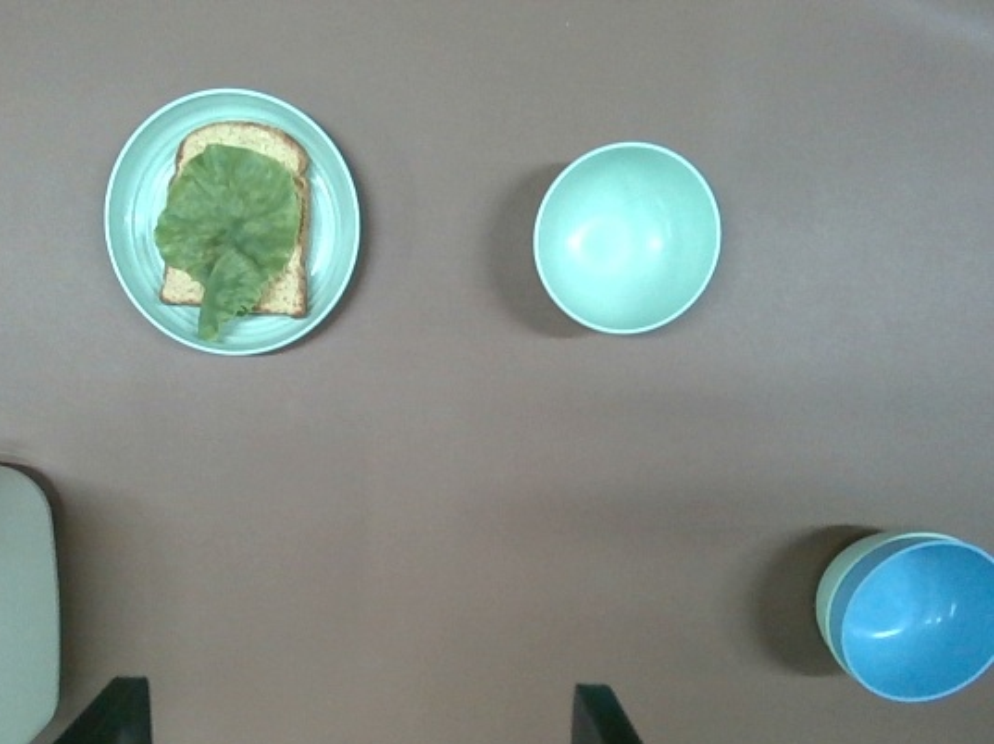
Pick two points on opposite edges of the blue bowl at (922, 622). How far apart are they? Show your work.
Physical size ≈ 13.3 cm
Edge pixels: (905, 533), (905, 702)
Size in the image = 702 − 533 = 169 px
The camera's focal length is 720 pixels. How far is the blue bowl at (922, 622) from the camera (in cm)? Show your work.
Distance from the camera = focal length × physical size ÷ size in the image = 720 × 13.3 ÷ 169 = 56.7 cm
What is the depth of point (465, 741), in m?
0.648
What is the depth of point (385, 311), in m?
0.585
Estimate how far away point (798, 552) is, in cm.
60.9
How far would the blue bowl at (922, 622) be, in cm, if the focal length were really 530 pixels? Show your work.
Distance from the camera = focal length × physical size ÷ size in the image = 530 × 13.3 ÷ 169 = 41.7 cm
